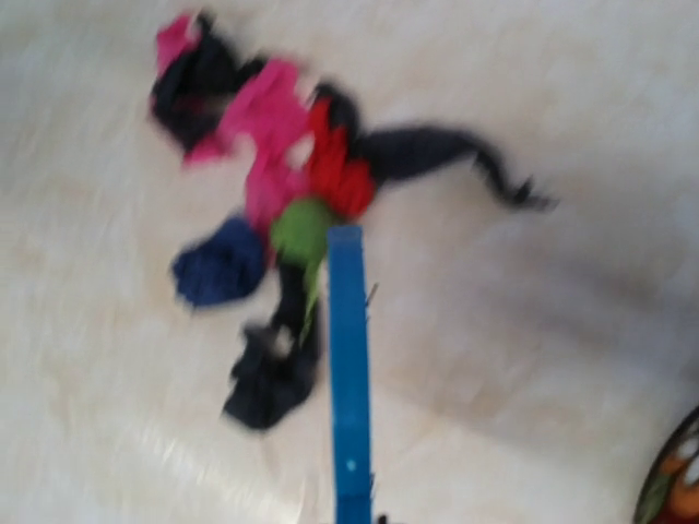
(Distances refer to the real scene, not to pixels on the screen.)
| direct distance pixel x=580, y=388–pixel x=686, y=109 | 5.6 inches |
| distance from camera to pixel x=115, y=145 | 12.9 inches |
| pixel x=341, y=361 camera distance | 4.1 inches |
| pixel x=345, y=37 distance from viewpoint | 11.7 inches |
